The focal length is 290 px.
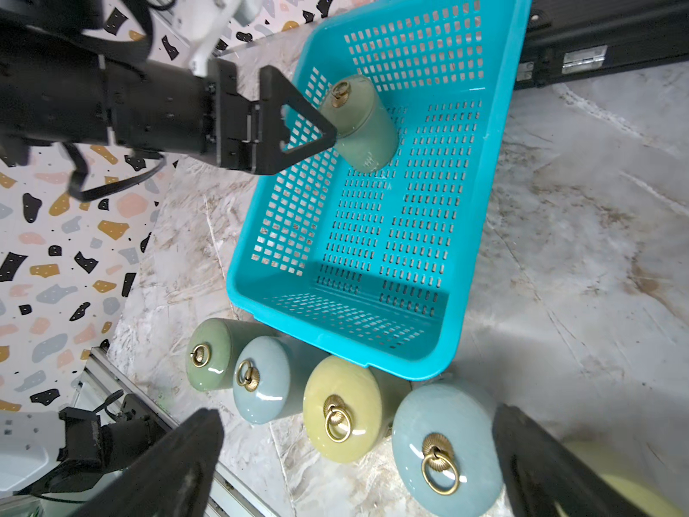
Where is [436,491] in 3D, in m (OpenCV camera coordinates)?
(0.061, 0.144, 0.191)

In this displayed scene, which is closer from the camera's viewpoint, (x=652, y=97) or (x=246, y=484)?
(x=652, y=97)

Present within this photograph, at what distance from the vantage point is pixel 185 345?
0.524 meters

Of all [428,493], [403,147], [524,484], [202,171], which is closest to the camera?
[524,484]

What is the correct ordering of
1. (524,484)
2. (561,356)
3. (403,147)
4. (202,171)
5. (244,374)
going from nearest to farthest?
(524,484)
(561,356)
(244,374)
(403,147)
(202,171)

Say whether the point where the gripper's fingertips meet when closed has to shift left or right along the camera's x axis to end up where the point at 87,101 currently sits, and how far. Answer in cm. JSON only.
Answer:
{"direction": "left", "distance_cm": 15.6}

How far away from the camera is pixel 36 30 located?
0.526 feet

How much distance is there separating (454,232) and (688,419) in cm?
22.3

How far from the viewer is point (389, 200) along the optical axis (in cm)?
37.5

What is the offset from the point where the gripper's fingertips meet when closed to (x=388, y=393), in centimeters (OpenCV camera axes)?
(3.3, 5.9, 15.4)

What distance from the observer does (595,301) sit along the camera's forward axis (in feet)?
0.802

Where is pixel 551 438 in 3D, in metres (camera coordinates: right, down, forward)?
(0.054, 0.044, 0.073)

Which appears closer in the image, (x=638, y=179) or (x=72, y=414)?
(x=638, y=179)

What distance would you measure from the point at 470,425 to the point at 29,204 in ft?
2.676

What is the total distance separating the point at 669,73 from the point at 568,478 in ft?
1.255

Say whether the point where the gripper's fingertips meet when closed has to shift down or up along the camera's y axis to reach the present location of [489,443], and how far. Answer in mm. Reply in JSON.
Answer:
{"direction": "down", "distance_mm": 64}

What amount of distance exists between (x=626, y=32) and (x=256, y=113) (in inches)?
12.82

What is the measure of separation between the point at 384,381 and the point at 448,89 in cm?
33.3

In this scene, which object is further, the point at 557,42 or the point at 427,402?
the point at 557,42

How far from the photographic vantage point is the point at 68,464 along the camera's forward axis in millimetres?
386

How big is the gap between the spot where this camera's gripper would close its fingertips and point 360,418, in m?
0.156

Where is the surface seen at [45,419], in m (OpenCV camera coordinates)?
(-0.378, 0.190, 0.388)

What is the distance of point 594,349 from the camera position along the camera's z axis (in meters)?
0.237

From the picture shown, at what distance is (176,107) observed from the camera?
0.658ft

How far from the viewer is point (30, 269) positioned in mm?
602

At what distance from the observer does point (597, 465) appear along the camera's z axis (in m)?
0.177

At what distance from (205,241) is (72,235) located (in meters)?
0.310
